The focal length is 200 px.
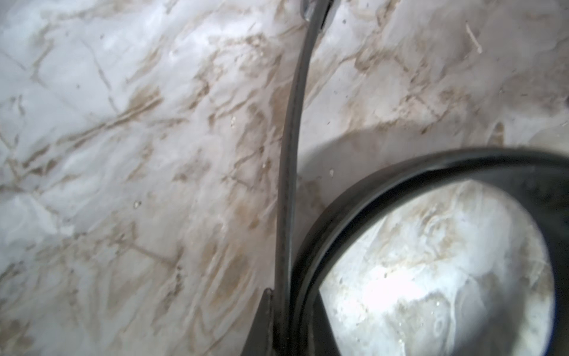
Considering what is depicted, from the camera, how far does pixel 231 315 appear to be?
0.10 m

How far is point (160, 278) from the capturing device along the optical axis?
0.330 ft

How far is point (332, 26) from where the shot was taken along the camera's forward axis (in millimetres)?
114

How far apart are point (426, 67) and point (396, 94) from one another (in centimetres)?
2.4

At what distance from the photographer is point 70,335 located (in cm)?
9.7

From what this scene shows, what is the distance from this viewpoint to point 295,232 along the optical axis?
0.10m

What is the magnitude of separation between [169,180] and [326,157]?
0.08m

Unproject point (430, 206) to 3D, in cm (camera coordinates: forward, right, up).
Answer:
(10.8, 8.1, -1.0)

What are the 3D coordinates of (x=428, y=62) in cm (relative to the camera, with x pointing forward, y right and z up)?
(11.4, 8.5, 6.6)

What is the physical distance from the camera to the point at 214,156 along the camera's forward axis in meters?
0.11

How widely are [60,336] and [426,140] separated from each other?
0.691ft

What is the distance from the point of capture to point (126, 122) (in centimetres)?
10.6

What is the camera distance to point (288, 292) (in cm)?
8.4

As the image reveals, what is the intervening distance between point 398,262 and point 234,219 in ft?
0.29
